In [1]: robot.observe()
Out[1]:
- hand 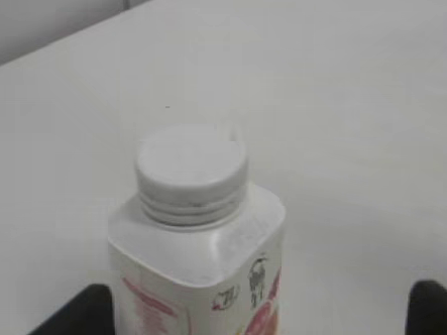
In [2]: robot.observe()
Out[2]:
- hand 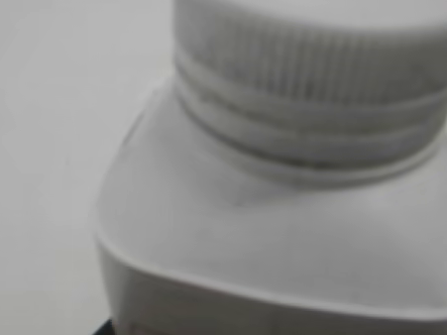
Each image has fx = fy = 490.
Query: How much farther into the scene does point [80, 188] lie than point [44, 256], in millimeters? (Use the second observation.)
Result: 36 mm.
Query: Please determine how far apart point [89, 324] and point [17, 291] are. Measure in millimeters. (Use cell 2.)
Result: 35 mm.
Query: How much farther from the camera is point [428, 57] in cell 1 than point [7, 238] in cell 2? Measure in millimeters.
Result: 249 mm.
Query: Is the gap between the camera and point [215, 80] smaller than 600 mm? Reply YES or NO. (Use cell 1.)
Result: YES.
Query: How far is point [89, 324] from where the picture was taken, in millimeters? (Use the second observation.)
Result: 185 mm.
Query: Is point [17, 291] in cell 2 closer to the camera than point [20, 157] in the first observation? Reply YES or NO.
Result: YES.
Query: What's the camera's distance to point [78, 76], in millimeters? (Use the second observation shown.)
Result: 343 mm.
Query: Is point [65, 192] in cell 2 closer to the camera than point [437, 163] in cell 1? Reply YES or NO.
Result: YES.
